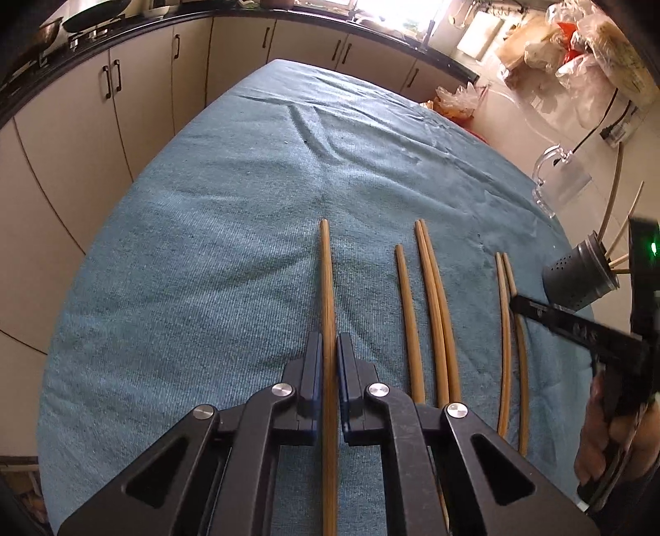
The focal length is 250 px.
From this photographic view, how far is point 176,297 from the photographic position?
116 mm

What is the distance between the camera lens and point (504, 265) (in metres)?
0.221

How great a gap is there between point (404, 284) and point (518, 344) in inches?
5.30

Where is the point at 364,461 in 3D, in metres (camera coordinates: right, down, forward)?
(0.019, 0.095, 0.103)

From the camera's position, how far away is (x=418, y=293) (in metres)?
0.166

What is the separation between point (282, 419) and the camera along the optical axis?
0.215 ft

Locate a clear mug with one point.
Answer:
[555,182]

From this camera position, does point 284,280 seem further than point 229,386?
Yes

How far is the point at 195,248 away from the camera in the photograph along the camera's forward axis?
0.132 m

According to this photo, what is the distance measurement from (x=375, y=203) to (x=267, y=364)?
0.479ft

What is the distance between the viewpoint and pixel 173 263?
0.123 metres

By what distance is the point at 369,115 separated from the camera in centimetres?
28.9

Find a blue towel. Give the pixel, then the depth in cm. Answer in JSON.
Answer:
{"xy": [231, 231], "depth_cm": 14.4}

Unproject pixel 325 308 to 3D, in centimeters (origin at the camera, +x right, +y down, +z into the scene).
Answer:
(-0.1, 1.8, 13.7)

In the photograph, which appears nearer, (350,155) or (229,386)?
(229,386)

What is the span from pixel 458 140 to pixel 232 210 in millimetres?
412

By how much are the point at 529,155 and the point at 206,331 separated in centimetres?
102.3

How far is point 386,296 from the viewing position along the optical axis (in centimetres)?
15.6

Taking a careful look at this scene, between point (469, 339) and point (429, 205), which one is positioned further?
point (429, 205)

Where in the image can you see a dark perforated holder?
(580, 274)
